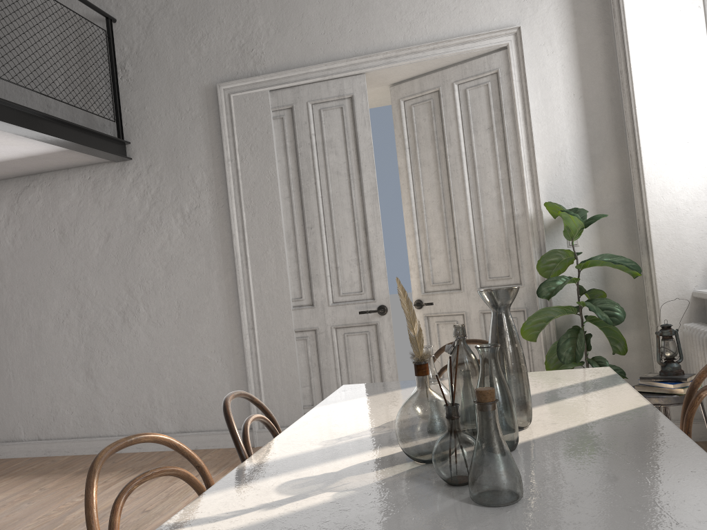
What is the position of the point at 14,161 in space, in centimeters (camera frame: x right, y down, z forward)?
(-269, -86, 485)

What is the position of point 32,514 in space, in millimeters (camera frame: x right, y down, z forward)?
(-1994, 1519, 3808)

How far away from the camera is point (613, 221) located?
4.30 m

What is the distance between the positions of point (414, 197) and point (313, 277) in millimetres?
1060

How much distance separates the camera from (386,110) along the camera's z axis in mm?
43744

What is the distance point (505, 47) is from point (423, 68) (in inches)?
25.2

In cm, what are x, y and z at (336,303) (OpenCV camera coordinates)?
(-13, 26, 478)

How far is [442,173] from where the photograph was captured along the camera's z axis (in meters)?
4.85

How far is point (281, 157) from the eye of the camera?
4896mm

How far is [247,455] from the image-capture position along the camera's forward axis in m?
1.72

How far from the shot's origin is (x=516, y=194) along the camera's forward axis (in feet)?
14.7

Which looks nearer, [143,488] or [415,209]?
[143,488]

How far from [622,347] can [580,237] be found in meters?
0.83

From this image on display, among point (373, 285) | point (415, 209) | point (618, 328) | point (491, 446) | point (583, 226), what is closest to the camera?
point (491, 446)

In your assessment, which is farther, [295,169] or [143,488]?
[295,169]

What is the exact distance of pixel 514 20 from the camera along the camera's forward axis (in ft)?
14.6

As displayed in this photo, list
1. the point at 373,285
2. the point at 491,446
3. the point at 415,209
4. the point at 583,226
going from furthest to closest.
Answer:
the point at 415,209, the point at 373,285, the point at 583,226, the point at 491,446

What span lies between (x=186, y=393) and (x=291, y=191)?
6.17ft

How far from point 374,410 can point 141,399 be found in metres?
3.63

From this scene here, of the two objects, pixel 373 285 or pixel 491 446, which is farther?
pixel 373 285

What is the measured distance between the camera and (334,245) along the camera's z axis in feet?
15.7

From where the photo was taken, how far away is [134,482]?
4.46ft

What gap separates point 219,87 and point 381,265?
1950 mm
